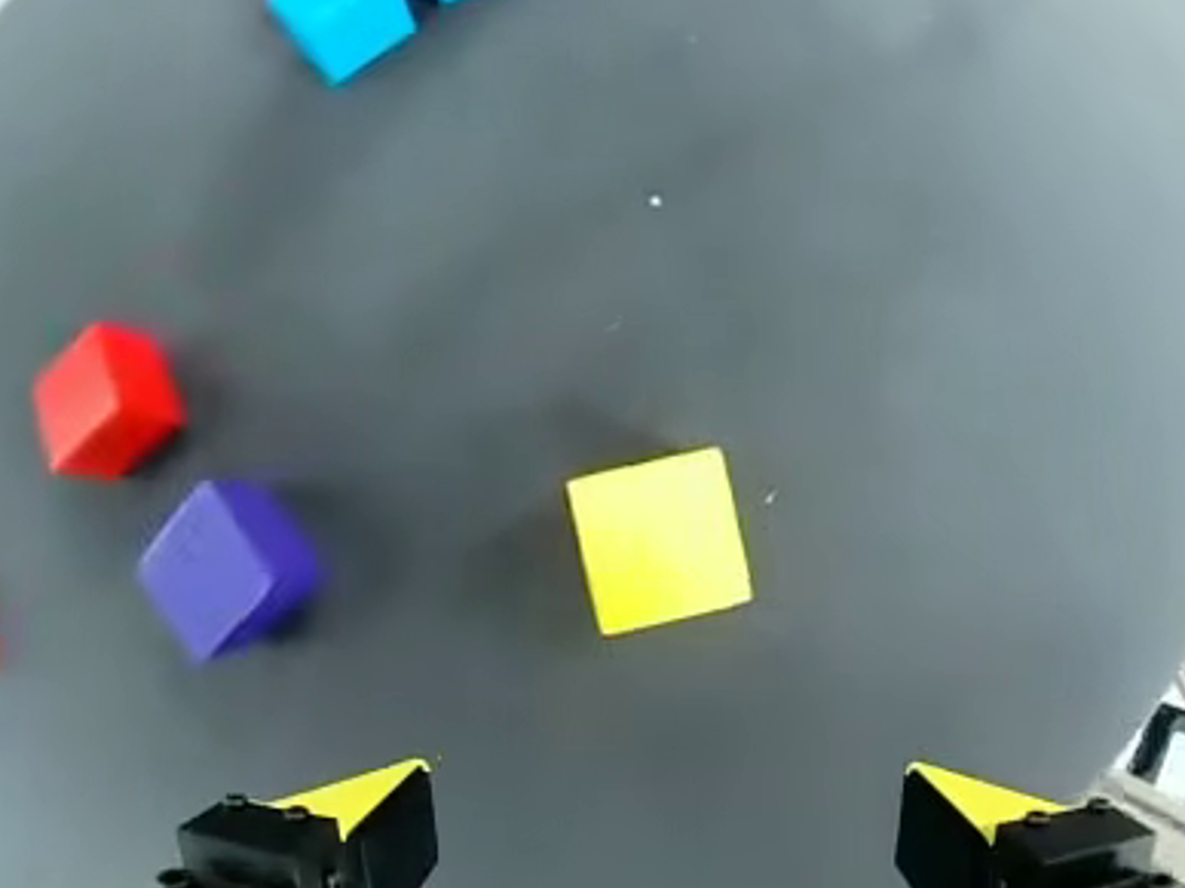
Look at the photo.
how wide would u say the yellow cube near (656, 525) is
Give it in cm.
Around 3.0 centimetres, I'd say.
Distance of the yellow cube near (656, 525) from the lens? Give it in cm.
12.1 centimetres or so.
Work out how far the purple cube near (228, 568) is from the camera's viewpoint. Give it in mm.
114 millimetres.
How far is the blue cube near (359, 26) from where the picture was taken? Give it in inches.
Roughly 4.8 inches from the viewpoint.
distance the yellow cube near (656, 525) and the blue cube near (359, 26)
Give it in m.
roughly 0.164 metres
